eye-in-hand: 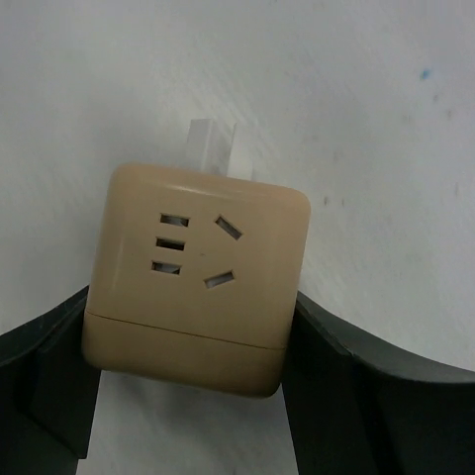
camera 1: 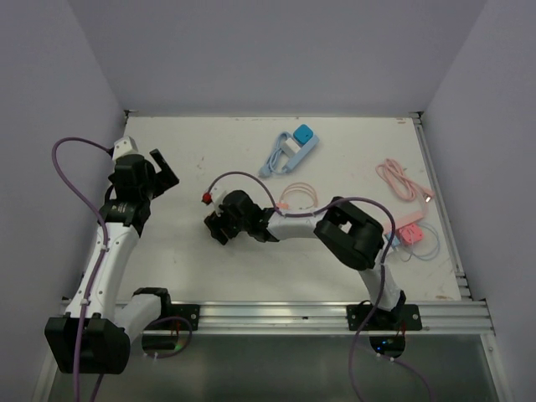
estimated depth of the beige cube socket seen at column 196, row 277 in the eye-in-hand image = 10.3 cm
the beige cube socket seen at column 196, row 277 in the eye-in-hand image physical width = 5.5 cm
